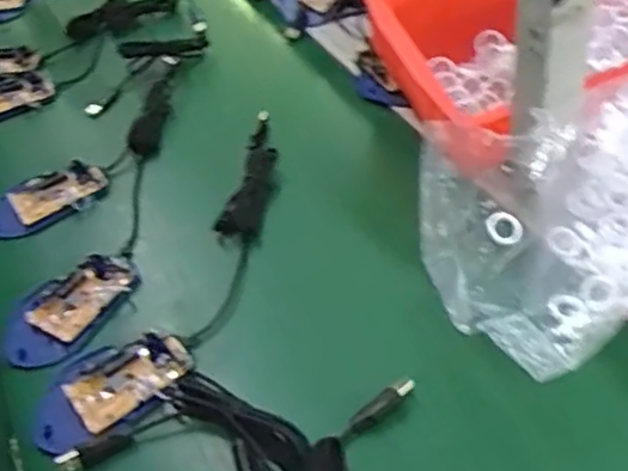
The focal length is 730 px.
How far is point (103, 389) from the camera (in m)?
0.49
